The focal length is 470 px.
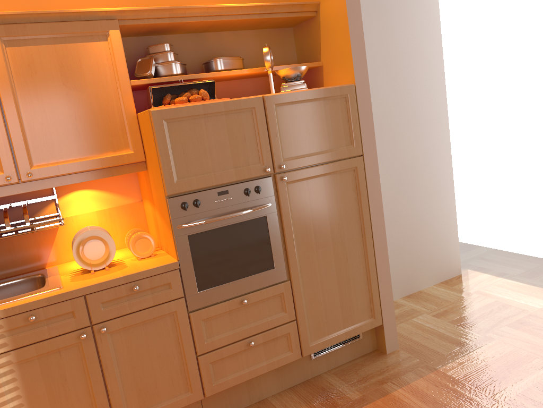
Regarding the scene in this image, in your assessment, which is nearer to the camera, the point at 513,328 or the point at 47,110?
the point at 47,110

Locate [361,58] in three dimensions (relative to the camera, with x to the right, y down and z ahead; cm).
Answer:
(52, -84, 271)

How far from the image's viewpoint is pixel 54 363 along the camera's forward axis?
211cm

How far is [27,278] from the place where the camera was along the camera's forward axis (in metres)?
2.43

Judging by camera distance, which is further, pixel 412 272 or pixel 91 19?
pixel 412 272

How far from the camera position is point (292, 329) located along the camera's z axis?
266cm

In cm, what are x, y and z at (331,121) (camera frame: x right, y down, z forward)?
(34, -47, 267)

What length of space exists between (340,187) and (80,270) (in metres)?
1.49

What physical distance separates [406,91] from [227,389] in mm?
2535

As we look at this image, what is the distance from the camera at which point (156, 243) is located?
8.87ft

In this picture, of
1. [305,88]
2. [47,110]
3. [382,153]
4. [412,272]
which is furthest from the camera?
[412,272]

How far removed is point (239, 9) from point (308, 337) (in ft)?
6.23

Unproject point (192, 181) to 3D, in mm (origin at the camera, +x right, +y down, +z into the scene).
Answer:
(-388, -111, 2319)

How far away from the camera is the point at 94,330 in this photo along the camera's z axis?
2.17m

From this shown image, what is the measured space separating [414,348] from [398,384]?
1.38ft

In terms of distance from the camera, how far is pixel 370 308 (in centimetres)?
292

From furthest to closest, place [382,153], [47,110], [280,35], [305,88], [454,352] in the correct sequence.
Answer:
[382,153], [280,35], [454,352], [305,88], [47,110]

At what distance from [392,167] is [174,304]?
82.5 inches

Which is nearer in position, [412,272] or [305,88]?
[305,88]

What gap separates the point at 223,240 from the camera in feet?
7.96

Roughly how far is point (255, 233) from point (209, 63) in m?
1.03

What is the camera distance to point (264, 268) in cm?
255

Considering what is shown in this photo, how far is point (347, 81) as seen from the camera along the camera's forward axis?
2771mm
